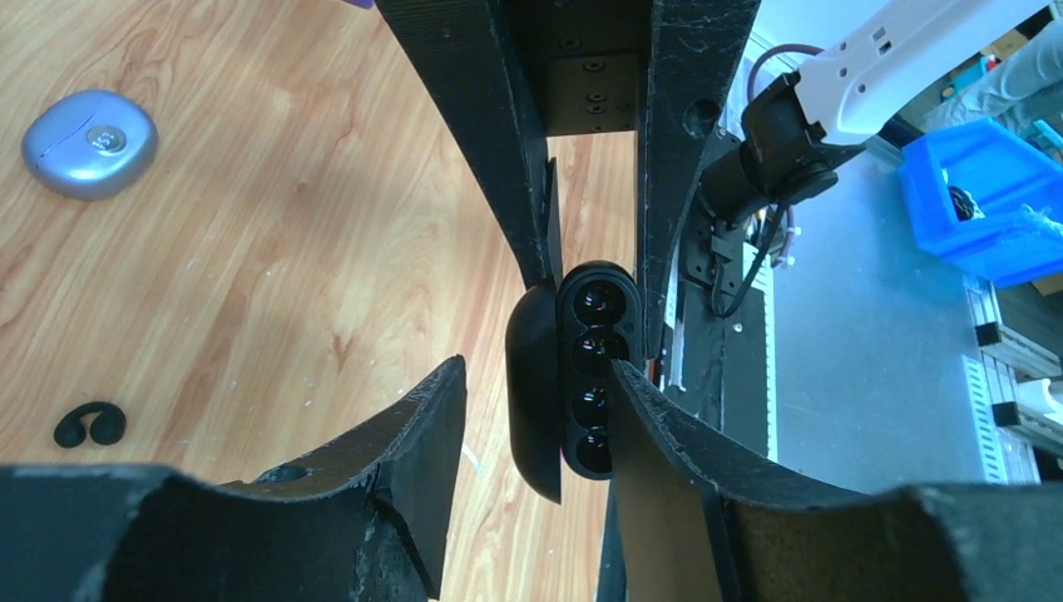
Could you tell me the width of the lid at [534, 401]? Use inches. About 0.5 inches, judging by the image.
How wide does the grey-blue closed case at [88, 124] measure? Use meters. Something like 0.062 meters.
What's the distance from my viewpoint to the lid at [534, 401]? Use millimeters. Somewhere near 141 millimeters.
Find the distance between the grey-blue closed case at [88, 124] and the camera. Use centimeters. Roughly 28.2 centimeters.
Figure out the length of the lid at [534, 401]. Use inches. around 2.2 inches
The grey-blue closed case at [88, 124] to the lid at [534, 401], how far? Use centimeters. I get 30.0 centimeters.
